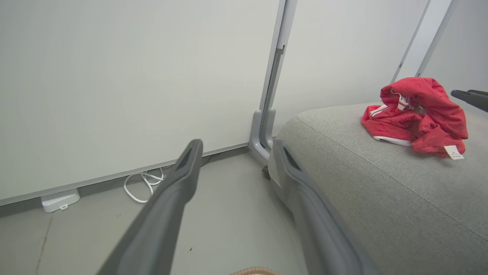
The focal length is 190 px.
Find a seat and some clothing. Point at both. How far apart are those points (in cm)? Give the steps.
Seat: at (381, 183), depth ≈ 34.2 cm
Clothing: at (415, 114), depth ≈ 37.3 cm
Offset in the image plane ≈ 16.5 cm
Depth offset = 37.3 - 34.2 = 3.1 cm
Total distance = √(offset in the image plane² + depth offset²) = √(16.5² + 3.1²) = 16.8 cm
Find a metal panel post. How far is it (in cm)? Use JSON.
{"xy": [267, 133], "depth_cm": 87.9}
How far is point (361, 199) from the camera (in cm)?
36.3
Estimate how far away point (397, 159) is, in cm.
36.0
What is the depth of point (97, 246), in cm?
46.9
